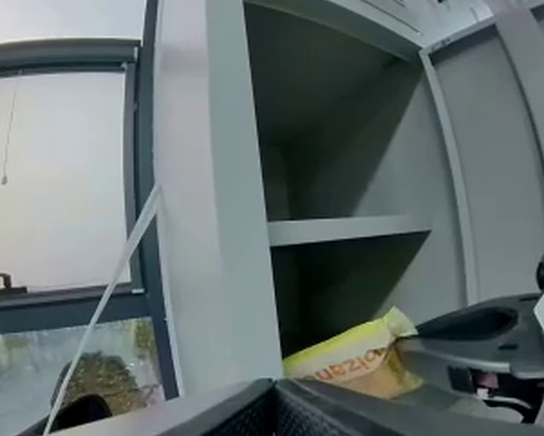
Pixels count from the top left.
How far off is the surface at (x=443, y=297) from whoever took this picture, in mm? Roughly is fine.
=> 302 millimetres
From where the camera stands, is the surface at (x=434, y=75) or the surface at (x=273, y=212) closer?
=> the surface at (x=434, y=75)
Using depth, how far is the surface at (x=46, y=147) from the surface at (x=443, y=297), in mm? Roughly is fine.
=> 1030 millimetres
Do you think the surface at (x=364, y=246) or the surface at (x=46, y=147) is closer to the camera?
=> the surface at (x=364, y=246)
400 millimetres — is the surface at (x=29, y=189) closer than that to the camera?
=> no
